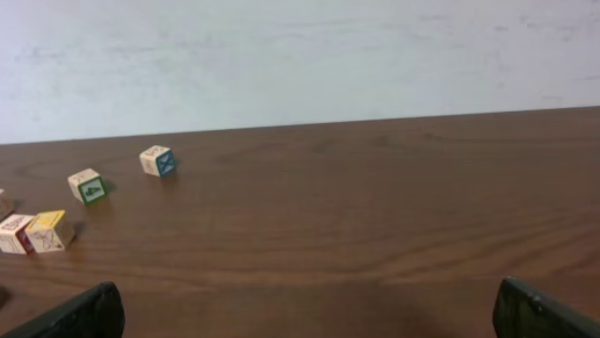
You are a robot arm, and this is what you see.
1. Range to pixel (432, 56) in millimeters?
Around 555 millimetres.
2. Range to pixel (178, 179) in millimeters?
Around 487 millimetres.
3. Range to pixel (291, 303) in millimeters?
Around 302 millimetres.
4. Range to pixel (224, 329) in millimeters?
Around 284 millimetres.
5. Range to pixel (28, 206) in millimeters?
Around 456 millimetres.
6. Range to pixel (27, 50) in millimeters?
Around 569 millimetres.
7. From where this photo was taken, how far away is pixel (535, 302) in millimeters?
Around 79 millimetres.
